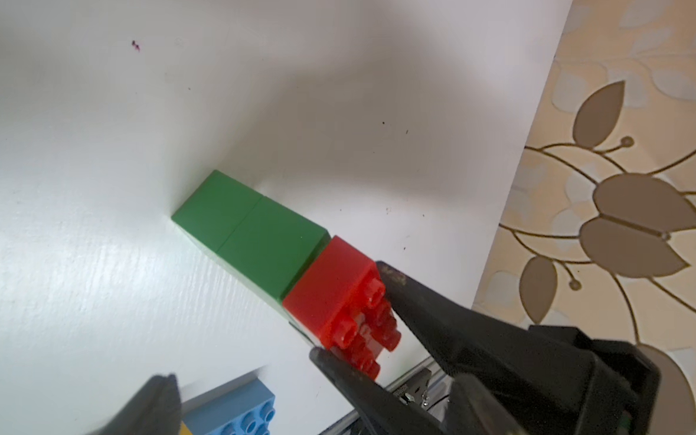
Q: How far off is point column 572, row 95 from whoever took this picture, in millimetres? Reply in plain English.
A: The depth of point column 572, row 95 is 683 mm.
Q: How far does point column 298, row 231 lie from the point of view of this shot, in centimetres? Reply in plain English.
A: The estimated depth of point column 298, row 231 from the camera is 16.3 cm.
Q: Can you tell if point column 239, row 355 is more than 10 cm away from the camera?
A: Yes.
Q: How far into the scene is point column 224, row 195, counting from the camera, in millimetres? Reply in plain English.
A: The camera is separated from point column 224, row 195 by 181 mm.
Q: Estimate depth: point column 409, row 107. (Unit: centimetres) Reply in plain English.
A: From where the picture was taken, point column 409, row 107 is about 32.2 cm away.
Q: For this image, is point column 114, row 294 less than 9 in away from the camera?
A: Yes.
